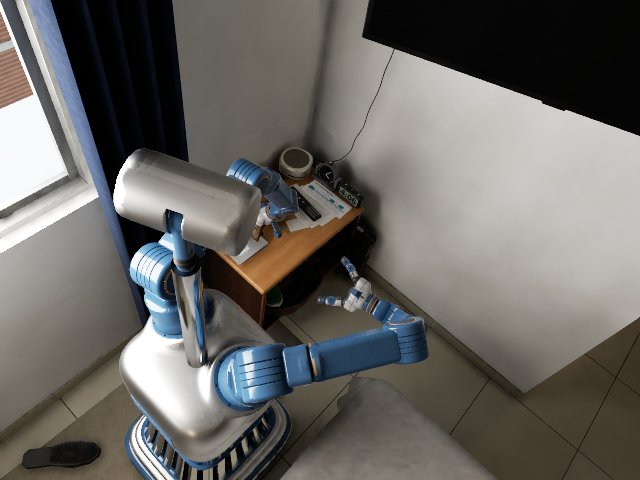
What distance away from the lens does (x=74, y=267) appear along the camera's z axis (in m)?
1.587

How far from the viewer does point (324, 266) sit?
7.614ft

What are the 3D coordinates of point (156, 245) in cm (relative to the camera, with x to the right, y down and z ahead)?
(-39.0, 1.3, 119.1)

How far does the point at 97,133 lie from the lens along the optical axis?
1227mm

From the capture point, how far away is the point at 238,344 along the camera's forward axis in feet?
4.133

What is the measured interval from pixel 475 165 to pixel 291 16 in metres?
0.790

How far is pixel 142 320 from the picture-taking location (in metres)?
1.925

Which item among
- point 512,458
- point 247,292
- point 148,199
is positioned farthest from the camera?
point 512,458

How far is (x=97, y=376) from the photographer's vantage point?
2.097m

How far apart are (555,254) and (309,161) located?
1.012 m

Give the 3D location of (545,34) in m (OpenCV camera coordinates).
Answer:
(0.423, -0.385, 0.935)

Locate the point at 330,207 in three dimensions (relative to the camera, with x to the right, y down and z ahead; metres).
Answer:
(0.043, -0.134, 2.059)

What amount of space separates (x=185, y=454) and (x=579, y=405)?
1900 millimetres

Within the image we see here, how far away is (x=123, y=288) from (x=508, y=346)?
5.246 feet

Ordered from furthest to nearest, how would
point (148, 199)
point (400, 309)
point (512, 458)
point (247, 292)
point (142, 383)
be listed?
point (512, 458) → point (247, 292) → point (400, 309) → point (142, 383) → point (148, 199)

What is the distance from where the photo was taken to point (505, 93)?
58.85 inches

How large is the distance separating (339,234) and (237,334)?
102.8 cm

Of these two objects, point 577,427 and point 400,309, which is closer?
point 400,309

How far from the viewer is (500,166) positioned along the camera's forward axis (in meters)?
1.654

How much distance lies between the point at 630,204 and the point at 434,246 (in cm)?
80.0

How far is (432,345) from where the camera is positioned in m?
2.403

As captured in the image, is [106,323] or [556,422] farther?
[556,422]

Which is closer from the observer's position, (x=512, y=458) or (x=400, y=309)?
(x=400, y=309)
